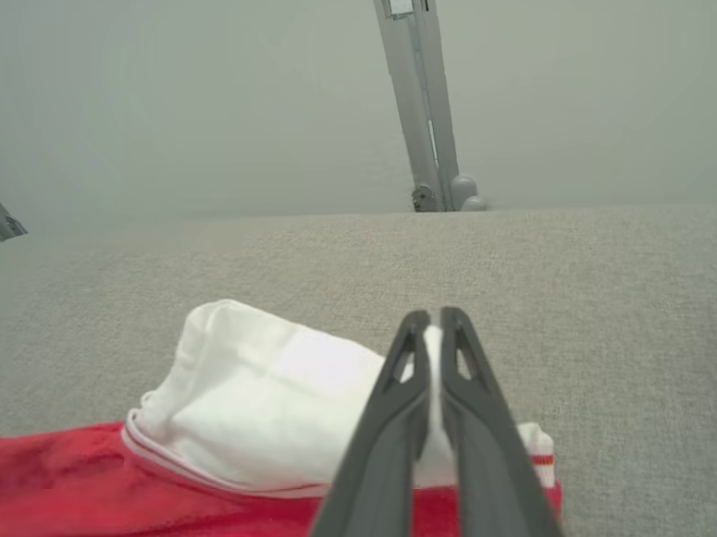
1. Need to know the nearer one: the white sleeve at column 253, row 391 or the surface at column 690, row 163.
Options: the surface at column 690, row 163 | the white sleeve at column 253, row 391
the white sleeve at column 253, row 391
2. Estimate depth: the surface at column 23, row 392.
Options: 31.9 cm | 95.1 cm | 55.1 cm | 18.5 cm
31.9 cm
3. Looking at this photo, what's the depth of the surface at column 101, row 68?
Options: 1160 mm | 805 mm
805 mm
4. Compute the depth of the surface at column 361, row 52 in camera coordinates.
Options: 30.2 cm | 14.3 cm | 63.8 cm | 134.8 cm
63.8 cm
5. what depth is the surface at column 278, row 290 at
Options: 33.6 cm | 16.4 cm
33.6 cm
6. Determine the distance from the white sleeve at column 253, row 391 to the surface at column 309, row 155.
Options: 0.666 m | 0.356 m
0.666 m
